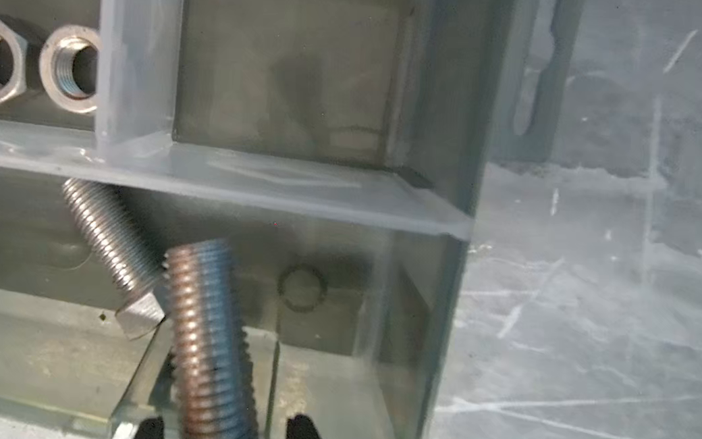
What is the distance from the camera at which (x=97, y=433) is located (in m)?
0.10

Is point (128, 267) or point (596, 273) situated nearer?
point (128, 267)

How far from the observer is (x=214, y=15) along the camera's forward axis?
127mm

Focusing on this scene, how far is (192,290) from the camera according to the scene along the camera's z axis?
82 millimetres

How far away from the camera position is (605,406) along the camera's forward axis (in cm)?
17.3

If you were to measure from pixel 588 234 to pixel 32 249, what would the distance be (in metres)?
0.18

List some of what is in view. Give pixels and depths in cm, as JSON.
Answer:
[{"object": "silver threaded hex-head screw", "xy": [215, 350], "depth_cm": 8.2}, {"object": "smoky translucent plastic box", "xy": [437, 347], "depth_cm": 10.7}]

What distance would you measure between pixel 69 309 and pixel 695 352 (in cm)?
19.7

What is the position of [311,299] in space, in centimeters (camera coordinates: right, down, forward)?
(-1.4, 2.4, 15.2)

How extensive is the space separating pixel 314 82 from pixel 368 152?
1.01 inches

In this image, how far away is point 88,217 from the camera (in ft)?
0.40

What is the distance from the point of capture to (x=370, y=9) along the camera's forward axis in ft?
0.44

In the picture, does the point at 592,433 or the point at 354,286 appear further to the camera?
the point at 592,433

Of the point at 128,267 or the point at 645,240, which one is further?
the point at 645,240

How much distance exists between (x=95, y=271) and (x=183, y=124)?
0.189ft

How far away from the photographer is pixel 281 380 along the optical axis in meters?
0.14

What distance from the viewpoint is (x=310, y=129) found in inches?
5.46

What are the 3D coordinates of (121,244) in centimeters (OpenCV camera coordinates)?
(-6.9, 0.7, 12.6)
